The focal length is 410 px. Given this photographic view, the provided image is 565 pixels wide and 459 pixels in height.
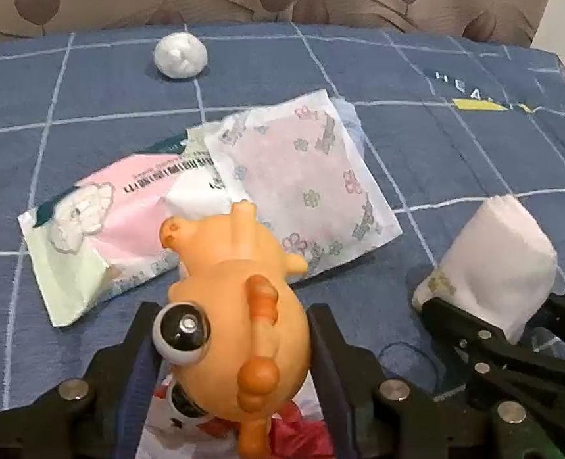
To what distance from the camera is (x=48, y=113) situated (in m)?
0.28

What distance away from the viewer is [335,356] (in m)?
0.09

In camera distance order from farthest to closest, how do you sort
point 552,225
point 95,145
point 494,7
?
point 494,7 > point 552,225 > point 95,145

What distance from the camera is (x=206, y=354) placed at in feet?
0.32

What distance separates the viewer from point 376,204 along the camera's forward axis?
0.23 metres

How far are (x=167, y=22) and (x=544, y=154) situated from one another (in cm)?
44.0

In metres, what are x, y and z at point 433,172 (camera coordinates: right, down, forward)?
(0.122, -0.043, 0.305)

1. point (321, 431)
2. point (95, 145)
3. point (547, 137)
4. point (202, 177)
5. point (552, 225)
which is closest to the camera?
point (321, 431)

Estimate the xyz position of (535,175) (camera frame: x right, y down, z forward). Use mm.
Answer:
(249, -47, 336)

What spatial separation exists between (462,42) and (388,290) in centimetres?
46.0

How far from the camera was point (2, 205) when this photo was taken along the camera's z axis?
0.710ft

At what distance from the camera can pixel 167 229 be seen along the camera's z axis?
143 mm

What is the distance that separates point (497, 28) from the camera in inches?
20.22

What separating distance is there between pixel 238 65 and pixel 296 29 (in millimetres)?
114

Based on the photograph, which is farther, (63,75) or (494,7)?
(494,7)

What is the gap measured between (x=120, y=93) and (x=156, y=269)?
0.598 ft

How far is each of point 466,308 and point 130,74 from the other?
1.051 feet

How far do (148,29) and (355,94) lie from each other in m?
0.23

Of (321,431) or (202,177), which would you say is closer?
(321,431)

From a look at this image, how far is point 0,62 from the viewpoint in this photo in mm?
310

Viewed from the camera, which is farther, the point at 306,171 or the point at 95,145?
the point at 95,145

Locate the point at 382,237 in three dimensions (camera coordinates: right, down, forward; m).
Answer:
(0.057, 0.005, 0.224)

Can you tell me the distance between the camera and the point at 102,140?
0.880ft
